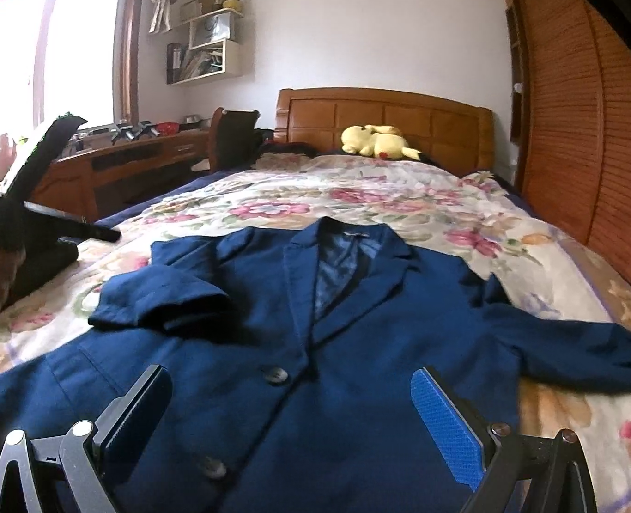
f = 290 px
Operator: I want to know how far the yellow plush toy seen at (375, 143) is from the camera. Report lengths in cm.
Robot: ~161.9 cm
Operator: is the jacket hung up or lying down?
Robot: lying spread out on the bed
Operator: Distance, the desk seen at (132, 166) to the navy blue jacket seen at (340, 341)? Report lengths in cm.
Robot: ~147.5 cm
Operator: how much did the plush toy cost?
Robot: can't tell from a photo
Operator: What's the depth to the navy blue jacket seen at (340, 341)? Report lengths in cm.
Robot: ~26.8 cm
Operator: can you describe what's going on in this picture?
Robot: it's a bedroom with a navy blue jacket laid out on a bed with a floral cover. a yellow plush toy sits up by the wooden headboard, and there's a wooden desk by the window on the left. black gripper jaws poke in at the bottom, with another dark gripper-like thing on the left.
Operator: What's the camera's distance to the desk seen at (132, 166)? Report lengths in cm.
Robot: ~125.5 cm
